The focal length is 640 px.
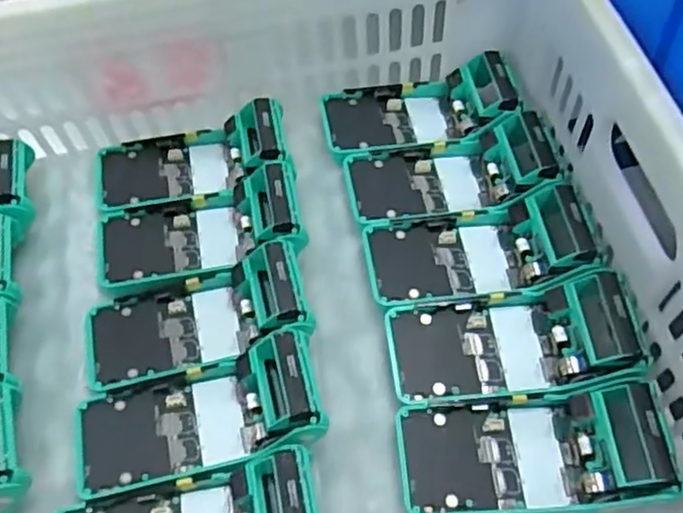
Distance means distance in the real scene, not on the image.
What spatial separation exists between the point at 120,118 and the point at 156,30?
0.306ft

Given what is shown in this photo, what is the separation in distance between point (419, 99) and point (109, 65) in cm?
27.5

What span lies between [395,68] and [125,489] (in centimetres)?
40.7

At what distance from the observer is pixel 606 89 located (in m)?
0.430

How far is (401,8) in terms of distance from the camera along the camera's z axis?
526 mm

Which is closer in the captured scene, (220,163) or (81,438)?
(81,438)

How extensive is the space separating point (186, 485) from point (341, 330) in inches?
6.12

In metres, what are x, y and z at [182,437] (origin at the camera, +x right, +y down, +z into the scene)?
(-0.113, 0.128, 0.456)

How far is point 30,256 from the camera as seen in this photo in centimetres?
56.8

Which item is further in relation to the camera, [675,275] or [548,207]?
[548,207]

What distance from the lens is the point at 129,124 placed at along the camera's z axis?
0.572 meters

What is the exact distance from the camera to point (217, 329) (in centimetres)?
51.1

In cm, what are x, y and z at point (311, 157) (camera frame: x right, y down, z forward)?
(-2.8, -9.2, 59.4)

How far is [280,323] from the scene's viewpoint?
0.460 m

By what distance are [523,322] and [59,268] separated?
38.5 centimetres

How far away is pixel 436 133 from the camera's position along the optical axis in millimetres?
592

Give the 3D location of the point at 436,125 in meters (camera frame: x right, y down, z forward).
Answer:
(0.088, -0.122, 0.595)

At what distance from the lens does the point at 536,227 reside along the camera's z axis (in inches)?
19.51

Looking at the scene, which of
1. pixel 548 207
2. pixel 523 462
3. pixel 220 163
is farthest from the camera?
pixel 220 163

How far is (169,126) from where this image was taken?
22.91 inches

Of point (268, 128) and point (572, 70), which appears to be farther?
point (268, 128)

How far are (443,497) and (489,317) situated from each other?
0.451 feet

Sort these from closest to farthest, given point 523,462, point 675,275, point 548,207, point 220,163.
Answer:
point 675,275 < point 523,462 < point 548,207 < point 220,163
